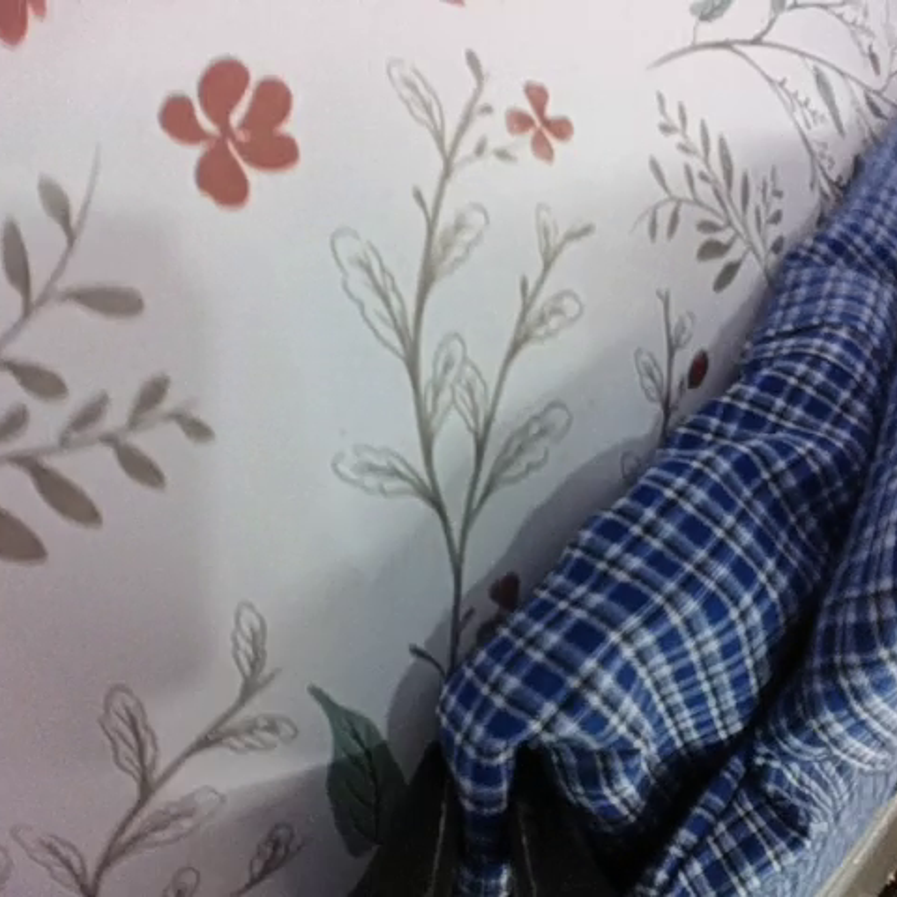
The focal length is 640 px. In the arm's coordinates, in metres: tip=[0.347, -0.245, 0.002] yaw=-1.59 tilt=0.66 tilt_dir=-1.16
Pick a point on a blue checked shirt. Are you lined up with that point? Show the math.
Blue checked shirt: at (735, 664)
Going straight down, the gripper lands at: (480, 762)
Error right in the picture ≈ 0.031 m
Error up in the picture ≈ 0.018 m
Picture right, in the arm's axes = (cos(yaw), sin(yaw)) = (cos(-1.59), sin(-1.59)) = (-0.019, -1.000)
Picture up, in the arm's axes = (-sin(yaw), cos(yaw)) = (1.000, -0.019)
Move = error right · picture right + error up · picture up = 0.031 · (-0.019, -1.000) + 0.018 · (1.000, -0.019) = (0.017, -0.031) m
Goal = tip + move = (0.347, -0.245) + (0.017, -0.031) = (0.364, -0.276) m
Distance to move = √(0.017² + (-0.031)²) = 0.035 m
Lined up (within 0.02 m)? 0.035 ≥ 0.02, so no
